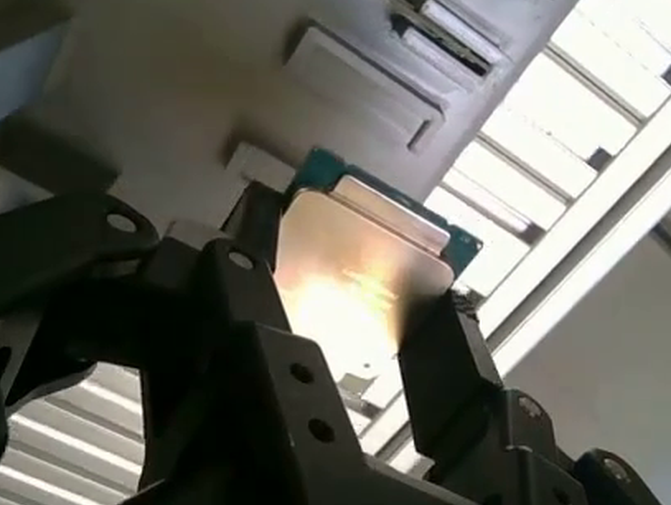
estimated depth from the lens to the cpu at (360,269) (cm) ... 14
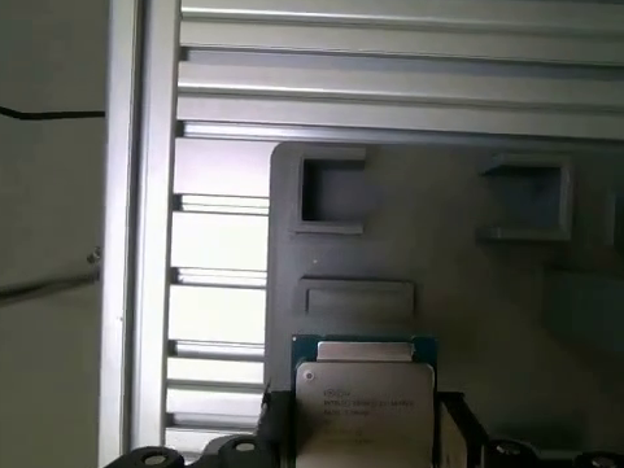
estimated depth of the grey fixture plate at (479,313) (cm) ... 26
